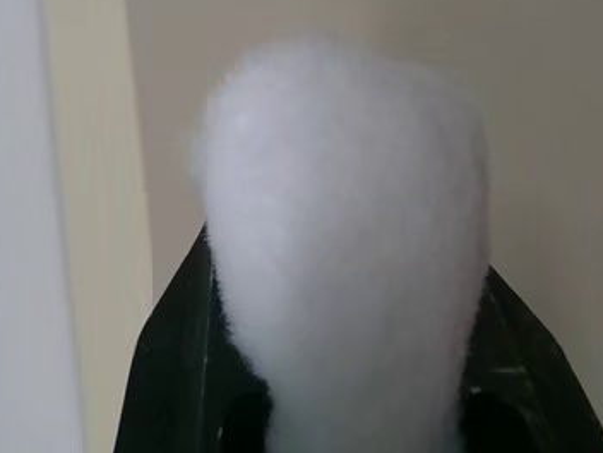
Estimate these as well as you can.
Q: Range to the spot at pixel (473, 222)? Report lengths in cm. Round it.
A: It's about 7 centimeters away.
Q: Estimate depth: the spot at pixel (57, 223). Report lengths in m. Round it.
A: It's roughly 0.51 meters from the lens.
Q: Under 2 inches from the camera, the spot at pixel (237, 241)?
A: Nope
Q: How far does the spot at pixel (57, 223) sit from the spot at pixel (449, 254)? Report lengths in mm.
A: 493 millimeters or so.
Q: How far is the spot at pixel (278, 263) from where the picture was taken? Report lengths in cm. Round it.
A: Somewhere near 6 centimeters.
